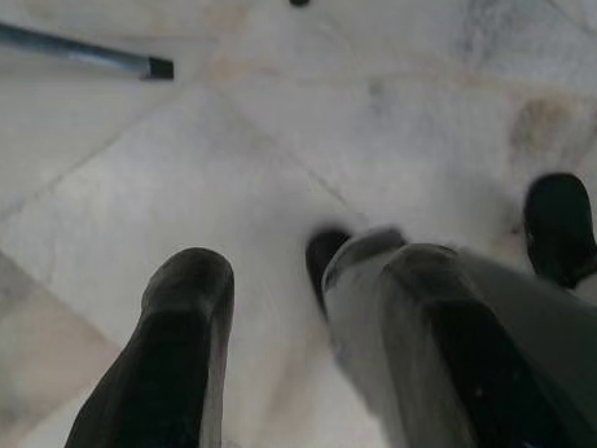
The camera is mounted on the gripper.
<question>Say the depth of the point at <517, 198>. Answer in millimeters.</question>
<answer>Roughly 621 mm.</answer>
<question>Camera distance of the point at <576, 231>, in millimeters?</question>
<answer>The camera is 577 mm from the point at <576, 231>.</answer>
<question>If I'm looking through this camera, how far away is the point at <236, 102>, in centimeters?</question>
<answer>Depth: 60.3 cm.</answer>
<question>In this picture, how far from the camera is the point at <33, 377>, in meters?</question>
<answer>It's roughly 0.616 m from the lens.</answer>
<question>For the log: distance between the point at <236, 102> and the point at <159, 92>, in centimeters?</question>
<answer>Roughly 8.9 cm in a straight line.</answer>
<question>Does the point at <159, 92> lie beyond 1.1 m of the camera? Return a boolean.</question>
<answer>False</answer>
